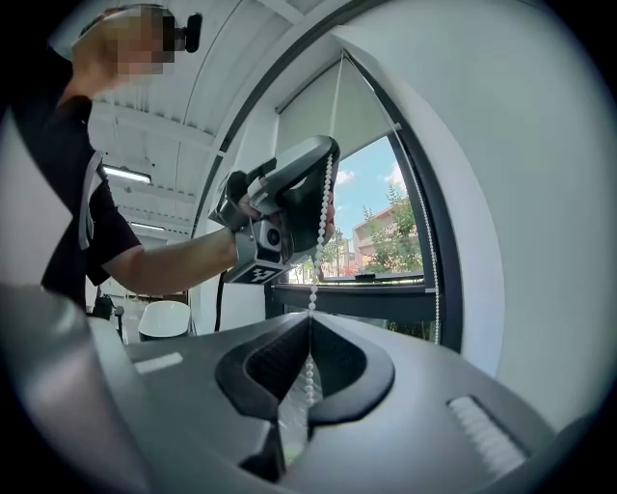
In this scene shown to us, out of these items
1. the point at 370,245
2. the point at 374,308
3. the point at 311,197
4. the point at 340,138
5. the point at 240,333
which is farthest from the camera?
the point at 370,245

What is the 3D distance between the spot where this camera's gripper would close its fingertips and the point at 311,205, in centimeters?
12.2

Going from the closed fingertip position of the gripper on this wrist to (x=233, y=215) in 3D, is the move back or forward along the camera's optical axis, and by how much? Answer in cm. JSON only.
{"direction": "forward", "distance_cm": 4.9}

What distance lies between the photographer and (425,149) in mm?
285

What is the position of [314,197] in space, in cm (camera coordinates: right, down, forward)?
(0.4, -5.8, 17.4)

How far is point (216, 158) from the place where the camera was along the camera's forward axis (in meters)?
1.64

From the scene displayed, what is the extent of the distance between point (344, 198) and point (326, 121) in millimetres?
402

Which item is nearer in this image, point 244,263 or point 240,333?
point 240,333

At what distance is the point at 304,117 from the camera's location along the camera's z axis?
727mm

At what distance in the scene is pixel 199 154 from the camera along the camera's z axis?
5.276 ft

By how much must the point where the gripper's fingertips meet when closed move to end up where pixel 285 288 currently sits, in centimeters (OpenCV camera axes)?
(-11.1, 14.9, 53.7)

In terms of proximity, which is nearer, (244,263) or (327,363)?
(327,363)

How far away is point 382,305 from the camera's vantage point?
0.36 m

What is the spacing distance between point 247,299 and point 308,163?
67.3 centimetres

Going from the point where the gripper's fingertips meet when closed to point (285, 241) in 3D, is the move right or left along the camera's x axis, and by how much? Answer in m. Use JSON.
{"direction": "left", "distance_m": 0.026}

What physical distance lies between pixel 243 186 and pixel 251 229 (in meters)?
0.06

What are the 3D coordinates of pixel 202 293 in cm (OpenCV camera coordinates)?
(-99.0, 44.8, 111.3)

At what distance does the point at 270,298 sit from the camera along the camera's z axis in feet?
2.32

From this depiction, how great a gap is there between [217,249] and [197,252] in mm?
40

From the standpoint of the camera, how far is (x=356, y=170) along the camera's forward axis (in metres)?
0.65

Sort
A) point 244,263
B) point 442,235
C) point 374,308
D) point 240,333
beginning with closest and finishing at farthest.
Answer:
point 240,333
point 244,263
point 442,235
point 374,308

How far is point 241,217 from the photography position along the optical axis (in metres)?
0.16

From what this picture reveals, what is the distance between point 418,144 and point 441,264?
0.32 meters

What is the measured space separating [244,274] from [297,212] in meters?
0.10

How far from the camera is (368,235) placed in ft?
2.10

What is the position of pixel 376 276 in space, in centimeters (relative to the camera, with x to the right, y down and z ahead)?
(31.1, 15.4, 66.2)

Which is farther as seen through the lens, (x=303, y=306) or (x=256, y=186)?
(x=303, y=306)
